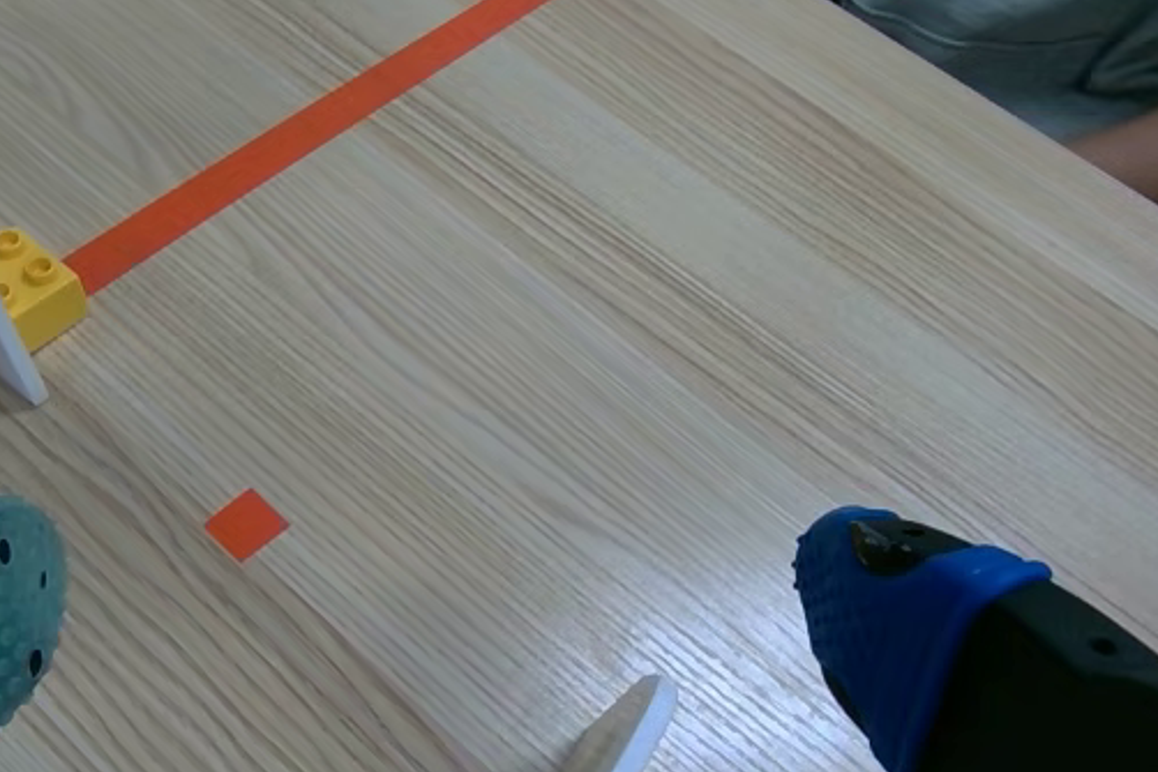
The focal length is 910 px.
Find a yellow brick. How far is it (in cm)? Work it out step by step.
Location: (42, 291)
Edges: (7, 229), (61, 330)
Apparent size = √((61 − 7)² + (330 − 229)²) = 115 px
Real size ≈ 3.7 cm
Distance from the camera = focal length × real size / apparent size = 910 × 3.7 / 115 = 29.3 cm
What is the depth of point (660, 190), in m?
0.377
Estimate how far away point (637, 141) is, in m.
0.388
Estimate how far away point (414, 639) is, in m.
0.281
